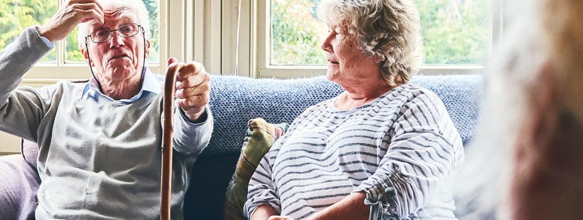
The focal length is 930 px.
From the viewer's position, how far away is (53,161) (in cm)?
248

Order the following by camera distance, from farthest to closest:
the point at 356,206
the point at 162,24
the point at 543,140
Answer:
the point at 162,24 > the point at 356,206 > the point at 543,140

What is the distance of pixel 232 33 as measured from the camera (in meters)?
3.23

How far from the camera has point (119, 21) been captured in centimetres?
250

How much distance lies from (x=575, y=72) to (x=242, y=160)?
6.59 feet

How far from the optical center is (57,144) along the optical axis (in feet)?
8.17

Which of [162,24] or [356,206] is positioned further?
[162,24]

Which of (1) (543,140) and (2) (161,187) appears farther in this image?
(2) (161,187)

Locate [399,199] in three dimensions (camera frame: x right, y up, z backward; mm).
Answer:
(241, -203, -2143)

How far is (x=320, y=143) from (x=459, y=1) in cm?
107

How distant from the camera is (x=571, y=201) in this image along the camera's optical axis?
49 centimetres

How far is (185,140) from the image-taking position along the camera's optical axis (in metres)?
2.42

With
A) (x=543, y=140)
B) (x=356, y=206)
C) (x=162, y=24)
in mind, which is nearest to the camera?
(x=543, y=140)

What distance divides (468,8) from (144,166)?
1.34 metres

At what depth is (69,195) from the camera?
2383mm

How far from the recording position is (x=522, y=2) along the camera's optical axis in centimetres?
50

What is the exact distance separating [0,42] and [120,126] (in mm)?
1102

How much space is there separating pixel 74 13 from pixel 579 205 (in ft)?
6.92

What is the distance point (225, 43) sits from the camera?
3238 millimetres

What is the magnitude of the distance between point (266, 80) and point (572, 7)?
2273mm

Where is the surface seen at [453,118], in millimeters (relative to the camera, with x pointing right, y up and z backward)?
(432, -26, -2596)

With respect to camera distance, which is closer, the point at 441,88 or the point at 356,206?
the point at 356,206

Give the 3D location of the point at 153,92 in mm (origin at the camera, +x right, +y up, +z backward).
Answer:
(-373, 49, -2511)
